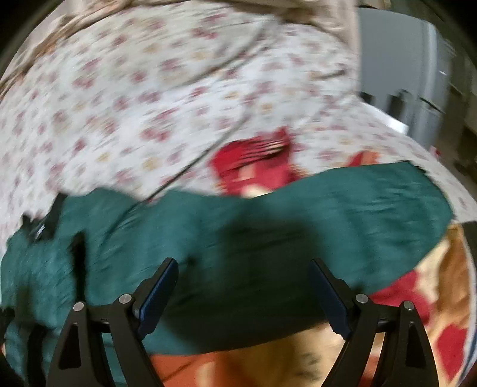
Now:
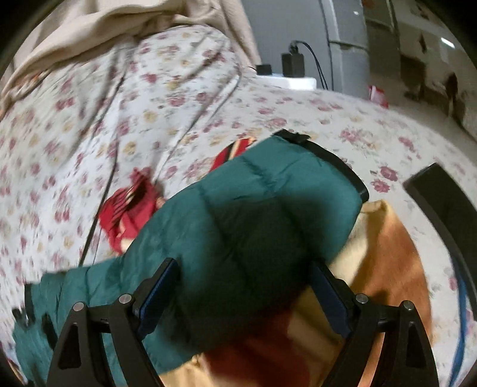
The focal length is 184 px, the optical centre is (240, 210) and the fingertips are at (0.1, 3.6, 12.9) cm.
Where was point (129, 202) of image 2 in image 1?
[269, 153]
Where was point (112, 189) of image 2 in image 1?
[237, 134]
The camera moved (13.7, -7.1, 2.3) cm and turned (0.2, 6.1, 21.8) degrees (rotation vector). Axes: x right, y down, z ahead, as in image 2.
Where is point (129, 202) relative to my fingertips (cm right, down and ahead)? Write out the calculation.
In image 1: (269, 153)
Lens distortion: too large to triangulate
Depth by eye ≈ 21.9 cm
Right of the camera ≈ -15.2 cm
Down from the camera ≈ -1.2 cm
Offset = (right, down, depth) - fingertips = (-15.2, -1.2, 21.9) - (0.1, 3.6, 12.9) = (-15.3, -4.8, 9.0) cm
If I closed now, would that point be between the fingertips? no
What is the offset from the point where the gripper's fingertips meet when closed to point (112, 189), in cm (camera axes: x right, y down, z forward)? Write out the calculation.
In image 1: (237, 134)
Lens distortion: too large to triangulate
Depth by eye ≈ 25.6 cm
Right of the camera ≈ -21.7 cm
Down from the camera ≈ -3.7 cm
Offset = (right, down, depth) - fingertips = (-21.7, -3.7, 25.6) - (0.1, 3.6, 12.9) = (-21.8, -7.3, 12.7) cm
If I closed now, would that point be between the fingertips? no
